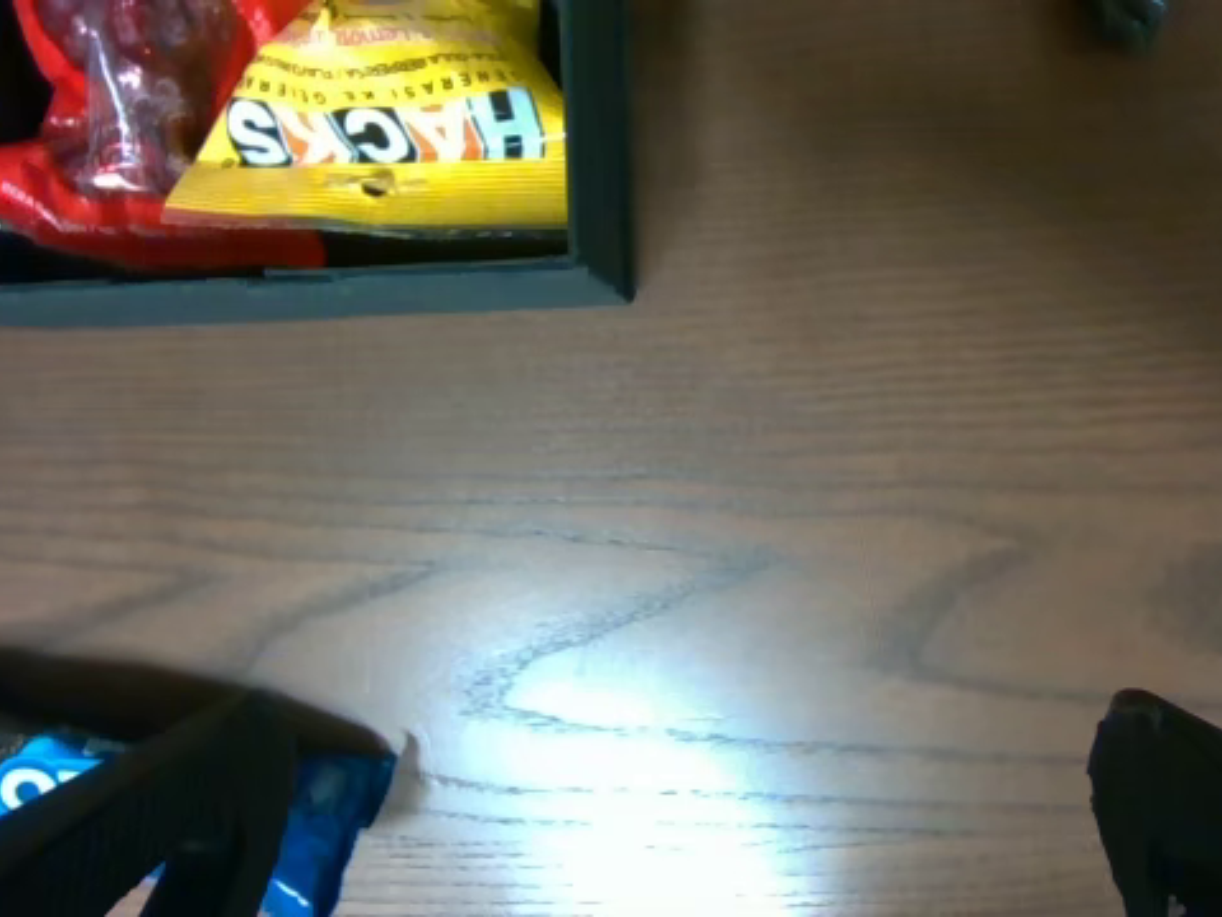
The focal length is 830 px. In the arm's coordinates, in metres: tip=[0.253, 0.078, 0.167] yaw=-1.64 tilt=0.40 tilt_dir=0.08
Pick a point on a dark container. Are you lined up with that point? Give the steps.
Dark container: pixel (8, 294)
Going straight down, the gripper lands at: (723, 543)
Offset right in the image: about -0.172 m
Offset up in the image: about 0.069 m
Image right, in the arm's axes = (cos(yaw), sin(yaw)) = (cos(-1.64), sin(-1.64)) = (-0.069, -0.998)
Image up, in the arm's axes = (-sin(yaw), cos(yaw)) = (0.998, -0.069)
Move = offset right * image right + offset up * image up = -0.172 * (-0.069, -0.998) + 0.069 * (0.998, -0.069) = (0.081, 0.167) m
New position = tip + move = (0.253, 0.078) + (0.081, 0.167) = (0.334, 0.245) m
Distance to move = sqrt(0.081^2 + 0.167^2) = 0.186 m
Lined up (within 0.02 m)? 0.186 >= 0.02, so no
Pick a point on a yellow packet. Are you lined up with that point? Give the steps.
Yellow packet: pixel (385, 131)
Going straight down, the gripper lands at: (723, 543)
Offset right in the image: about -0.089 m
Offset up in the image: about 0.117 m
Image right, in the arm's axes = (cos(yaw), sin(yaw)) = (cos(-1.64), sin(-1.64)) = (-0.069, -0.998)
Image up, in the arm's axes = (-sin(yaw), cos(yaw)) = (0.998, -0.069)
Move = offset right * image right + offset up * image up = -0.089 * (-0.069, -0.998) + 0.117 * (0.998, -0.069) = (0.123, 0.081) m
New position = tip + move = (0.253, 0.078) + (0.123, 0.081) = (0.376, 0.159) m
Distance to move = sqrt(0.123^2 + 0.081^2) = 0.147 m
Lined up (within 0.02 m)? 0.147 >= 0.02, so no
